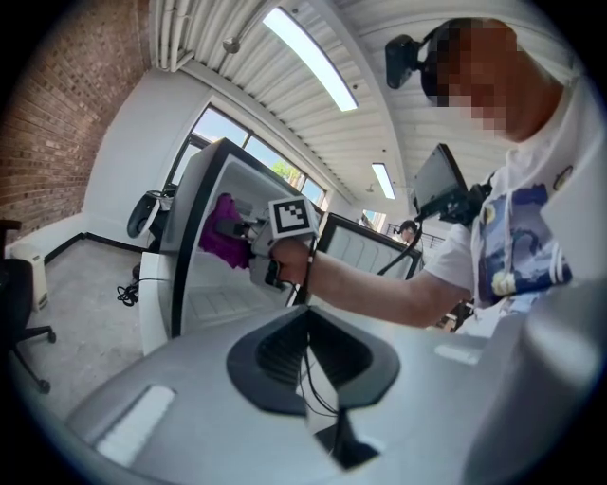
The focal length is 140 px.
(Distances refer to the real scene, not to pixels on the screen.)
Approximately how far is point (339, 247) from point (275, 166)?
9.306ft

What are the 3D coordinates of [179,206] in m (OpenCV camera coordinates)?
(-0.265, -0.068, 0.236)

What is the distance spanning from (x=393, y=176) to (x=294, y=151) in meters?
2.00

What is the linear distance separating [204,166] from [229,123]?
2.67 meters

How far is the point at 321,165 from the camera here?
3043 mm

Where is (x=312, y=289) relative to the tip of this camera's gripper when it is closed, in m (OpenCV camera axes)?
(0.002, 0.031, 0.123)

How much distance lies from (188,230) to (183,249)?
0.106 feet

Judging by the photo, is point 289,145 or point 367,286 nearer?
point 367,286

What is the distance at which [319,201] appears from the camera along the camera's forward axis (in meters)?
3.88

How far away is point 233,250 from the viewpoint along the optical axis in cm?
23.7

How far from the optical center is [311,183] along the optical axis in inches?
137.14

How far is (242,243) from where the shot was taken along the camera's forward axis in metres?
0.24

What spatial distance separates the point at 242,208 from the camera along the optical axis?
439 millimetres

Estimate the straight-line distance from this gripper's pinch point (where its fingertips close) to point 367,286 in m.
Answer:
0.15

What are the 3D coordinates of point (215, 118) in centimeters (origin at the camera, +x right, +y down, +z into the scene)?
(-144.8, -193.2, 163.1)

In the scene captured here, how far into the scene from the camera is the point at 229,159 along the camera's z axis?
0.634 ft

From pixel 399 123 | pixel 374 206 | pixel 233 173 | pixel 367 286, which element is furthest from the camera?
pixel 374 206

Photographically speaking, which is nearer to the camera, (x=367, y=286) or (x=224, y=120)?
(x=367, y=286)

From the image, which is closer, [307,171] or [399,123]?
[399,123]

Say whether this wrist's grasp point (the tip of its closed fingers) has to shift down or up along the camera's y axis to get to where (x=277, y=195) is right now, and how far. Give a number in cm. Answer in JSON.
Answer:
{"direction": "up", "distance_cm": 16.9}

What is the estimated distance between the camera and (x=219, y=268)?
18.26 inches

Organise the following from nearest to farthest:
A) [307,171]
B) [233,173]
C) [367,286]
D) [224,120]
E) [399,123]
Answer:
1. [367,286]
2. [233,173]
3. [399,123]
4. [224,120]
5. [307,171]

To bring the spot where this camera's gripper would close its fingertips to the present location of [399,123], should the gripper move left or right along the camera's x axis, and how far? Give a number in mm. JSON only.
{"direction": "right", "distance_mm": 1109}

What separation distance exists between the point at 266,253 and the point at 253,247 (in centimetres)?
2.4

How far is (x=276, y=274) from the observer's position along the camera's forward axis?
0.23 metres

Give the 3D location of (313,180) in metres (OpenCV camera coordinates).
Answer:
(0.175, -1.519, 3.483)
